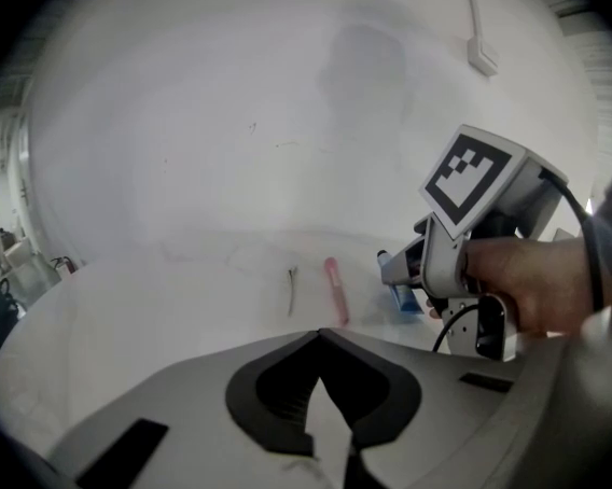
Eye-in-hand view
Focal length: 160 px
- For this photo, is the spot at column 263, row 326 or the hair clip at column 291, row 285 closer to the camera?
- the spot at column 263, row 326
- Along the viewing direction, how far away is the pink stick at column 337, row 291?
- 8 in
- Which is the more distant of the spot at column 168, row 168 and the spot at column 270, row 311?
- the spot at column 168, row 168
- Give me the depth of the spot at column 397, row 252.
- 13 in
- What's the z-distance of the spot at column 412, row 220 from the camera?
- 14 in
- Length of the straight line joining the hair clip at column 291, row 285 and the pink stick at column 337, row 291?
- 2 in
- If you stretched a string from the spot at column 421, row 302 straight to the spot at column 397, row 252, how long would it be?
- 6 in
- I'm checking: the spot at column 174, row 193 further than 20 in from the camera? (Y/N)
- N
